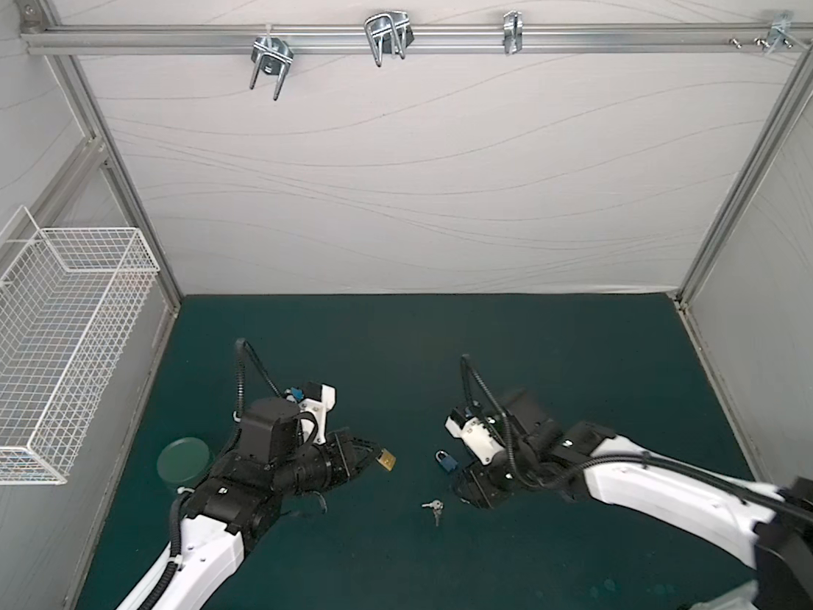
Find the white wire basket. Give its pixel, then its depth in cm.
(9, 383), 69.8 cm
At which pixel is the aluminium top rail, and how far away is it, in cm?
(40, 40), 78.9 cm
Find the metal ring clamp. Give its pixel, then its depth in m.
(513, 40), 0.797 m
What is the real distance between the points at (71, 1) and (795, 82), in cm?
114.8
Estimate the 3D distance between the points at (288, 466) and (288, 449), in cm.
3.3
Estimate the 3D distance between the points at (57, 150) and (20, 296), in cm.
28.5
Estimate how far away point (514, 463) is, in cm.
66.9
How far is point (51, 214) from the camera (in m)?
0.80
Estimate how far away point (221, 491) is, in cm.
58.1
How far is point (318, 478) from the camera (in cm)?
68.4
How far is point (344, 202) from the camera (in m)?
1.09
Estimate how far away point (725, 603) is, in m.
0.58
